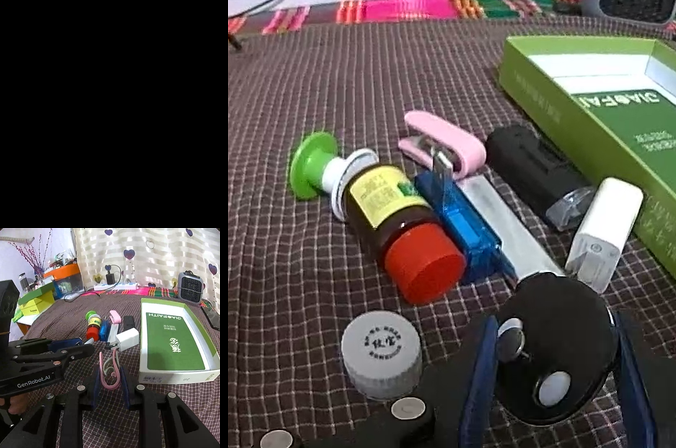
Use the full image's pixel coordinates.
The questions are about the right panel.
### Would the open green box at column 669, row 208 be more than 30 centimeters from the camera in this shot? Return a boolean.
False

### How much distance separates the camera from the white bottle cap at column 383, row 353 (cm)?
14.1 centimeters

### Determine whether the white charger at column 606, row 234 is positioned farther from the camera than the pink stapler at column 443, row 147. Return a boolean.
False

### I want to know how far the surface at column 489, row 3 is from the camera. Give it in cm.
46.8 centimeters

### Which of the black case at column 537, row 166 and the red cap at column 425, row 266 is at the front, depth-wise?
The red cap

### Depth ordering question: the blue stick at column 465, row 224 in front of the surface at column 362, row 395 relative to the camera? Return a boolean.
False

